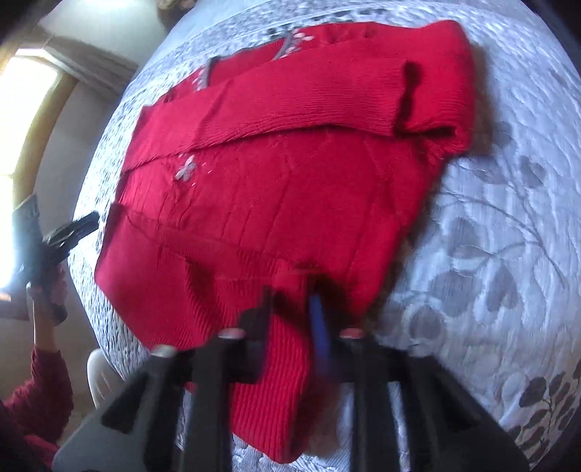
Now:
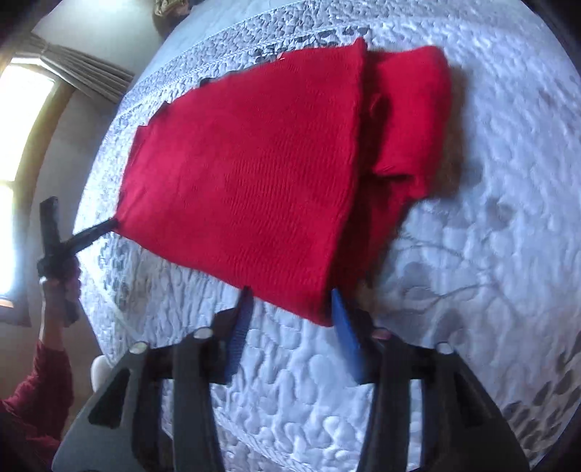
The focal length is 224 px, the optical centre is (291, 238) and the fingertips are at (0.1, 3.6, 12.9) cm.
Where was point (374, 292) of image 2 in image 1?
[419, 252]
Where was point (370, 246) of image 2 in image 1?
[410, 202]
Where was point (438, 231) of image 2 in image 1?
[479, 186]
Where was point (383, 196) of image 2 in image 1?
[419, 153]
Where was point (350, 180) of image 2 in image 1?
[389, 133]
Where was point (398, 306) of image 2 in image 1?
[447, 268]
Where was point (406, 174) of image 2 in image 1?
[446, 127]
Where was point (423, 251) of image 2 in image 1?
[467, 206]
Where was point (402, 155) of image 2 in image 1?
[440, 110]
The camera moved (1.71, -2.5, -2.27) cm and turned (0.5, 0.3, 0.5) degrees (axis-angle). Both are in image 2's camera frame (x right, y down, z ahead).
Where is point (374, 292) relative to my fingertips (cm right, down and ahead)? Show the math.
Match in image 1: (419, 252)
Lens distortion: too large to triangulate
Depth: about 12.6 cm
Right of the camera: about 5.0 cm
Down from the camera: about 3.2 cm
From the fingertips = (right, down, depth) - fingertips = (5.0, 3.2, 12.6) - (0.1, 3.6, 12.9) = (4.9, -0.4, -0.3) cm
Between the fingers? maybe
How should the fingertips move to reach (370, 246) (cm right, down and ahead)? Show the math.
Match in image 1: (410, 202)
Lens distortion: too large to triangulate
Depth: about 13.1 cm
Right of the camera: about 4.8 cm
Down from the camera: about 0.5 cm
From the fingertips = (right, down, depth) - fingertips = (4.8, 0.5, 13.1) - (0.1, 3.6, 12.9) = (4.7, -3.1, 0.2) cm
Between the fingers? no
